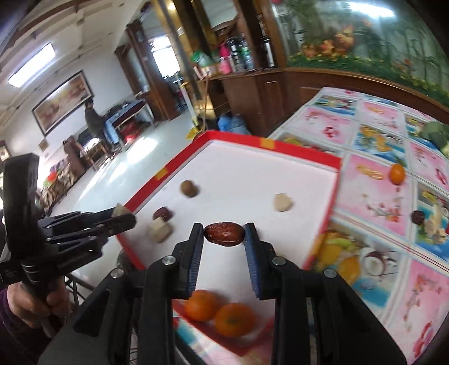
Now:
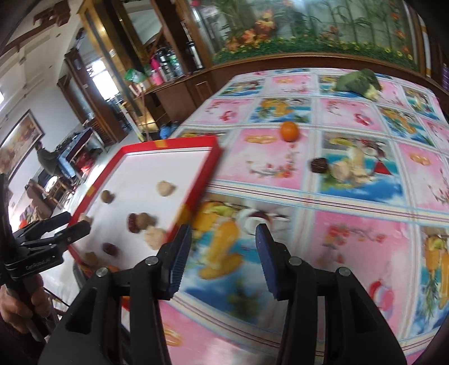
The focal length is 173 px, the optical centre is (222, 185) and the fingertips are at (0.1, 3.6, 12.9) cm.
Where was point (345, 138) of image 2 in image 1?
[431, 194]
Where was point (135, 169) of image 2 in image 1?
[228, 164]
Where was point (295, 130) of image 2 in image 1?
[403, 175]
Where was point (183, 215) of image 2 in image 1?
[317, 246]
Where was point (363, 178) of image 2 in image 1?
[443, 238]
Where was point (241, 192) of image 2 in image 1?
[362, 228]
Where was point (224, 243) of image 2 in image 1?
[347, 280]
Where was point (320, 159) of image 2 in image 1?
[420, 212]
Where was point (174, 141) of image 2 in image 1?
[285, 145]
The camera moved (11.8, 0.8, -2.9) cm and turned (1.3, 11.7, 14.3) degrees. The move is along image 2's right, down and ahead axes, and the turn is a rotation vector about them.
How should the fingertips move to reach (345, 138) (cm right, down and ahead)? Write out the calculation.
Same point in image 1: (431, 194)
Lens distortion: too large to triangulate
Depth ≈ 21.1 cm
Right of the camera ≈ 19.1 cm
Down from the camera ≈ -7.2 cm
From the fingertips = (right, down, depth) − fingertips = (19.1, -7.2, 21.1) − (0.1, 3.6, 12.9) = (19.0, -10.8, 8.2) cm
Between the fingers? no
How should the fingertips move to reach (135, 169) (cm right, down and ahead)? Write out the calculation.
Same point in image 1: (228, 164)
Lens distortion: too large to triangulate
Depth ≈ 31.9 cm
Right of the camera ≈ -17.5 cm
Down from the camera ≈ -3.1 cm
From the fingertips = (right, down, depth) − fingertips = (-17.5, -3.1, 31.9) − (0.1, 3.6, 12.9) = (-17.6, -6.7, 19.0) cm
Between the fingers? no
